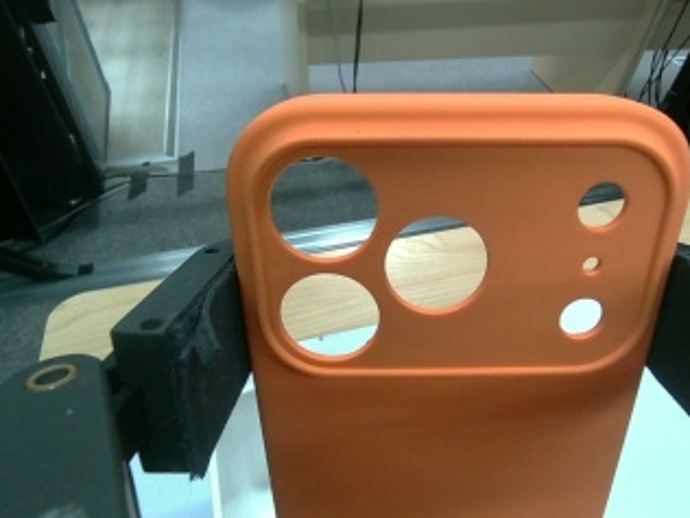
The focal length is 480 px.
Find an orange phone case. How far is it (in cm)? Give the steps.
Position in the image: (457, 422)
Opposite edges: (245, 305), (658, 305)
Span in pixels = 658 − 245 = 413 px
Real span ≈ 7.4 cm
Depth = focal length × real span ÷ span in pixels = 480 × 7.4 ÷ 413 = 8.6 cm
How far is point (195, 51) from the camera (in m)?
2.118
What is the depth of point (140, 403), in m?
0.067
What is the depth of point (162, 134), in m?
1.651
